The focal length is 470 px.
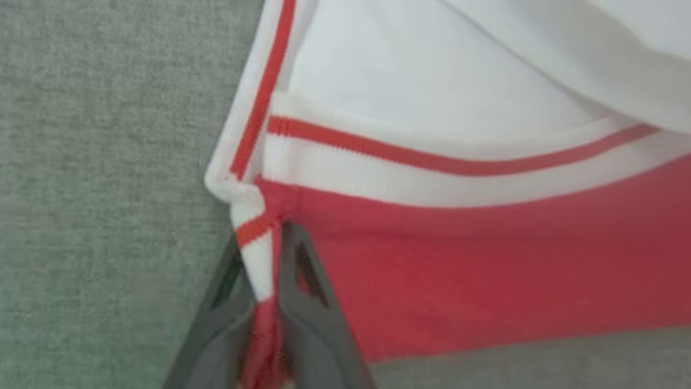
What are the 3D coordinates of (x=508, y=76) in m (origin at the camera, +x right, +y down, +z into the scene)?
(0.042, -0.031, 0.134)

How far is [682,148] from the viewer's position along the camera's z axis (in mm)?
147

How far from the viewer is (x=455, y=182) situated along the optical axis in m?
0.122

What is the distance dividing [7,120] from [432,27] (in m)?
0.108

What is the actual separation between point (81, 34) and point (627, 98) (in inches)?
5.64

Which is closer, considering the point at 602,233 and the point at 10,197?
the point at 10,197

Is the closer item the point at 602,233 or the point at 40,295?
the point at 40,295

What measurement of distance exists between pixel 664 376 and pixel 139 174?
15.2 centimetres

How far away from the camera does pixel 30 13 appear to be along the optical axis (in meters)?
0.097

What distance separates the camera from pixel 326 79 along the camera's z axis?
0.385ft

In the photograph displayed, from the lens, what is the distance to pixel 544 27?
0.137 meters

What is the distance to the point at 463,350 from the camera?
0.398 ft

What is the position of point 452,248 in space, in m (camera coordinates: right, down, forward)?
(0.026, 0.014, 0.122)

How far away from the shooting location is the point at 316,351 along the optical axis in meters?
0.073

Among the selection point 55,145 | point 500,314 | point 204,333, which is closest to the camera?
point 204,333

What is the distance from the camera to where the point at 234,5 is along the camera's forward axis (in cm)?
11.3

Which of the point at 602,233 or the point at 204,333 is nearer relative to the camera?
the point at 204,333

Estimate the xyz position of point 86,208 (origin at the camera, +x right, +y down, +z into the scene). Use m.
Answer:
(-0.058, 0.003, 0.095)

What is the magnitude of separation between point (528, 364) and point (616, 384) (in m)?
0.028

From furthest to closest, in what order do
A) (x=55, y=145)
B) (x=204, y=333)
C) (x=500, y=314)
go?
(x=500, y=314), (x=55, y=145), (x=204, y=333)

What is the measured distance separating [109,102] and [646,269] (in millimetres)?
149

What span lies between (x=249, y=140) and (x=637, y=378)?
12.4 centimetres

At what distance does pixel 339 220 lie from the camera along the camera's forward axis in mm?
111
